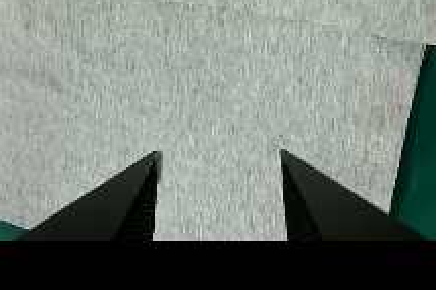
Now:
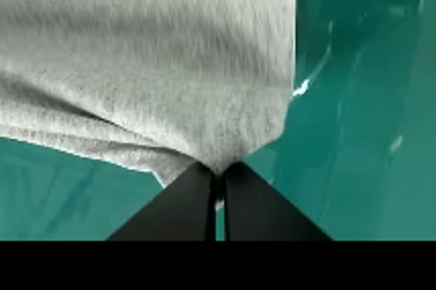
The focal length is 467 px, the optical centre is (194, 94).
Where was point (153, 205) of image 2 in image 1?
on the gripper
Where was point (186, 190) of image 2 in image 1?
on the gripper
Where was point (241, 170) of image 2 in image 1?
on the gripper
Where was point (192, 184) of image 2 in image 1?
on the gripper
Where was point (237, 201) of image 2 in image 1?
on the gripper
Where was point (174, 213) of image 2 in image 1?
on the gripper
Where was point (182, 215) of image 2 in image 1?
on the gripper
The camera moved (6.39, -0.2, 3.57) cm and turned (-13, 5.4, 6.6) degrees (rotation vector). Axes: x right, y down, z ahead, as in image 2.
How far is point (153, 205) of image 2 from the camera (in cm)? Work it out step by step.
Match in image 1: it moves with the camera, so can't triangulate
Depth ~ 12.0 cm
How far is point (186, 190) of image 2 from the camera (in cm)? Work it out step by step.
Match in image 1: it moves with the camera, so can't triangulate
Depth ~ 13.0 cm
